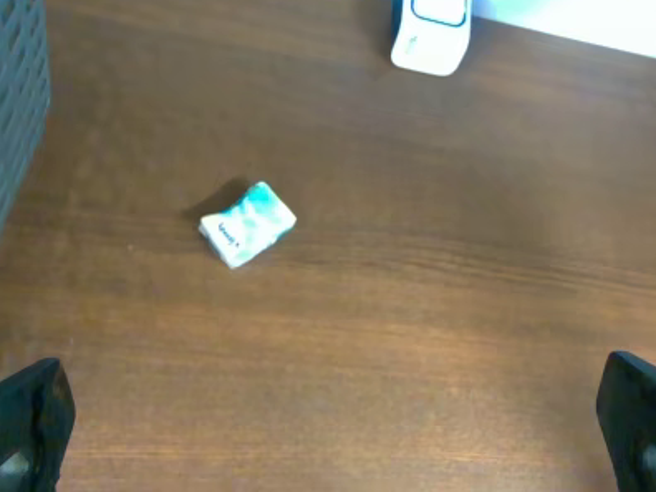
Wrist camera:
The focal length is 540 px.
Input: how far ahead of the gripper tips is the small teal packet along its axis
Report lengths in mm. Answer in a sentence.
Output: In the pointing direction, the distance still to close between the jaws and the small teal packet is 352 mm.
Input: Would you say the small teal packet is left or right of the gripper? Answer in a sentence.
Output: Compared with the jaws, the small teal packet is off to the left.
